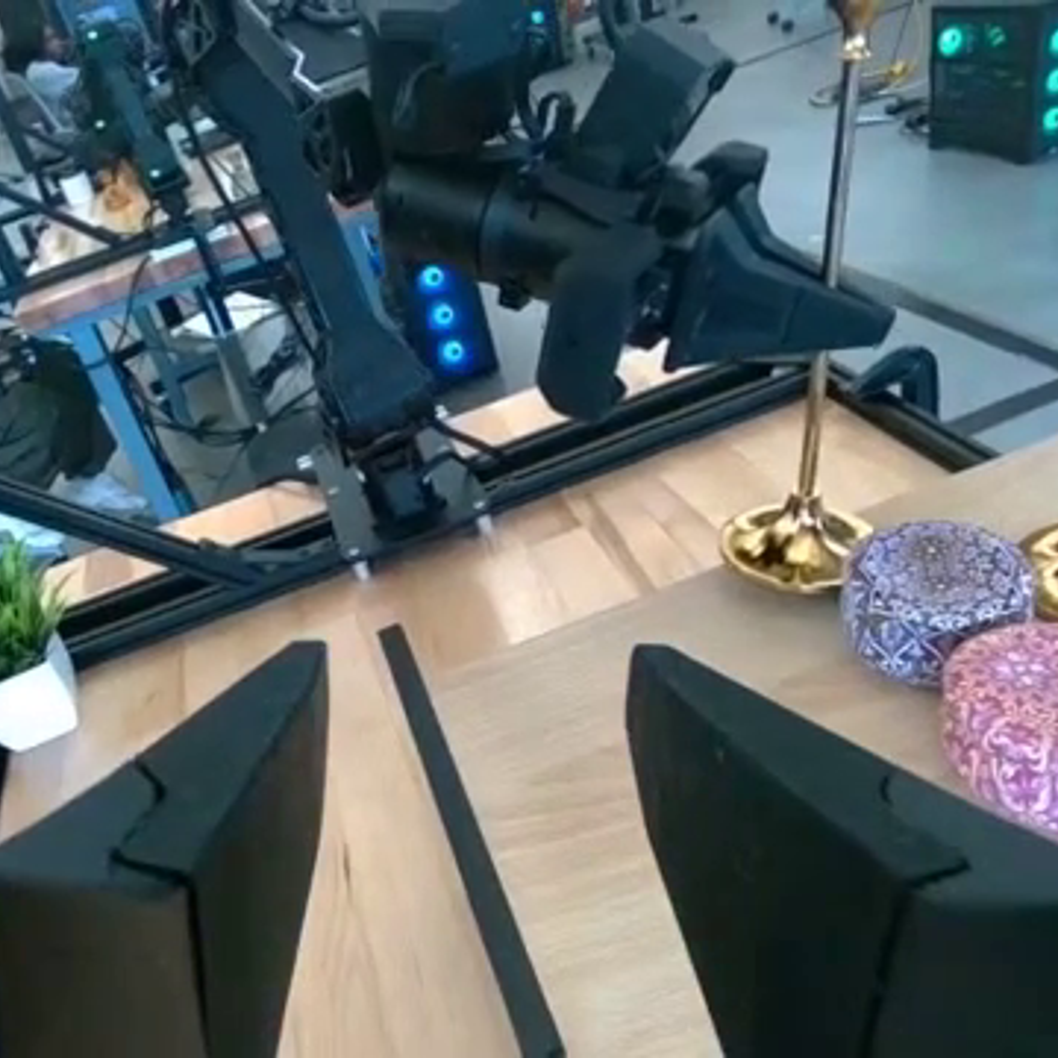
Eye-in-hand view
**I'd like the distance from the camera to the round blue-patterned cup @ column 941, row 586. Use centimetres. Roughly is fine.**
34 cm

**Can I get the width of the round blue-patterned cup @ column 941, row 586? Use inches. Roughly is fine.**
3 in

